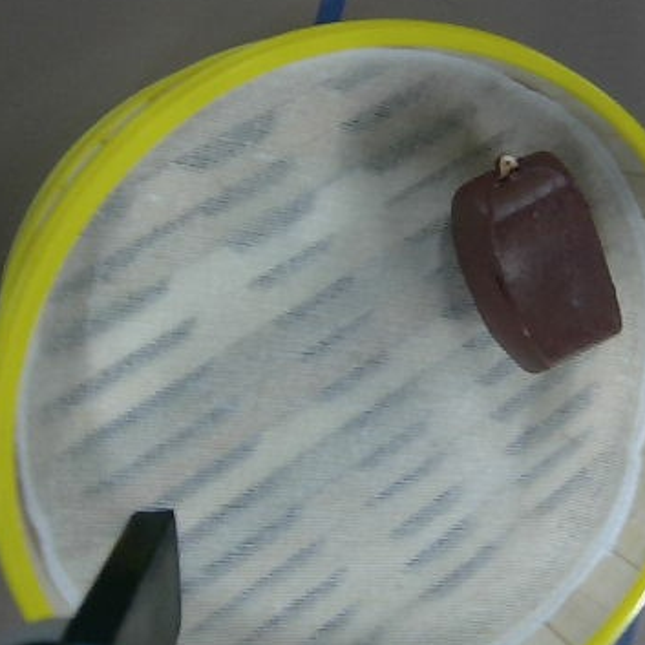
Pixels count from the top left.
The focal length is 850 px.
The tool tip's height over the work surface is 192 mm.
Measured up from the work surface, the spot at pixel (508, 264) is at 111 mm.
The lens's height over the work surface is 329 mm.
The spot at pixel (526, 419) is 87 mm above the work surface.
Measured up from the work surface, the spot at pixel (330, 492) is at 86 mm.
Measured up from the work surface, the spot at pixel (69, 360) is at 89 mm.
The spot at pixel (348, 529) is 87 mm above the work surface.
